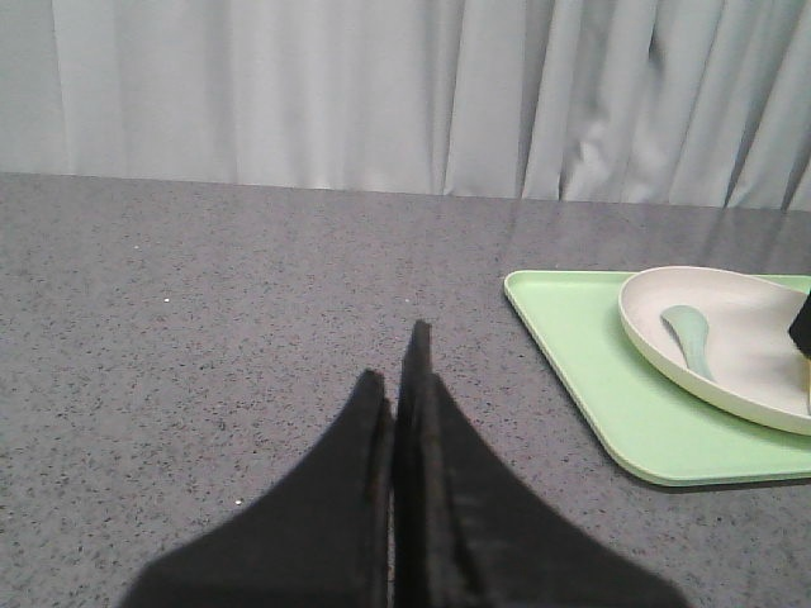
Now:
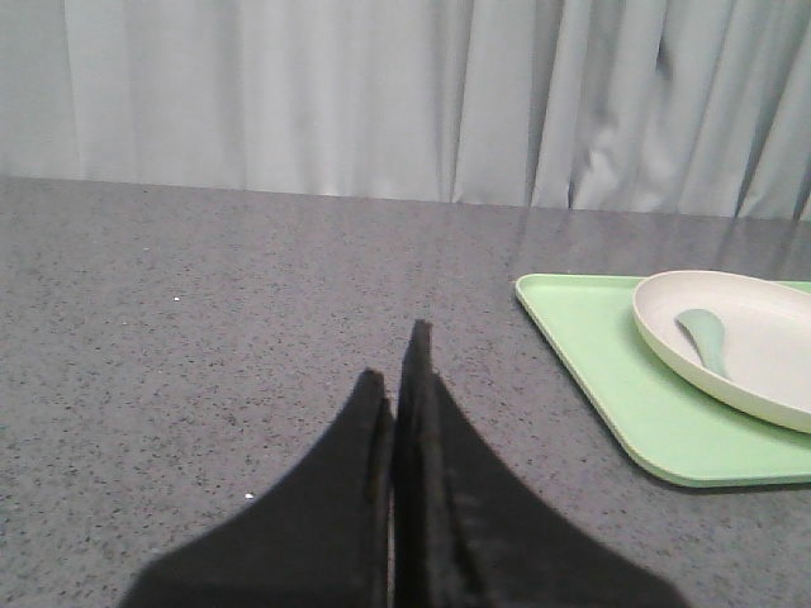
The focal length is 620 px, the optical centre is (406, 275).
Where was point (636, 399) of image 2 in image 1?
[619, 398]
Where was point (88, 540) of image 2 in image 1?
[80, 549]
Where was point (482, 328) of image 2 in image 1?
[469, 327]
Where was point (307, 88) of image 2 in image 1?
[296, 81]
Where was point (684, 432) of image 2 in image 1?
[665, 431]
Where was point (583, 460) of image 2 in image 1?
[565, 460]
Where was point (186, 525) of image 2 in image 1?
[177, 532]
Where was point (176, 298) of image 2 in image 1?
[167, 299]
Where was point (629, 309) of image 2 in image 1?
[615, 307]
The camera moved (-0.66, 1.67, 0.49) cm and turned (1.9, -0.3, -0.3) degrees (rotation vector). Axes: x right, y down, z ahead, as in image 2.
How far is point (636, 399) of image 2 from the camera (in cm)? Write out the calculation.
Same point in image 1: (619, 398)
Lens distortion: small
Corrected for the turn = (619, 398) rotated by (-1.9, 0.3, 0.3) degrees = (623, 421)
Disparity in y = 421 − 399 = 22 px
Pixels from centre = 421 − 275 = 146 px
Depth = (focal length × move down − pixels from centre × move ahead) ÷ disparity = (620 × 1.67 − 146 × 0.49) ÷ 22 = (1035.4 − 71.54) ÷ 22 = 963.86 ÷ 22 = 43.8 cm
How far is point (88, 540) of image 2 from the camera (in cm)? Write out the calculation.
Same point in image 1: (80, 549)
Lens distortion: small
Corrected for the turn = (80, 549) rotated by (-1.9, 0.3, 0.3) degrees = (78, 571)
Disparity in y = 571 − 540 = 31 px
Pixels from centre = 571 − 275 = 296 px
Depth = (focal length × move down − pixels from centre × move ahead) ÷ disparity = (620 × 1.67 − 296 × 0.49) ÷ 31 = (1035.4 − 145.04) ÷ 31 = 890.36 ÷ 31 = 28.7 cm
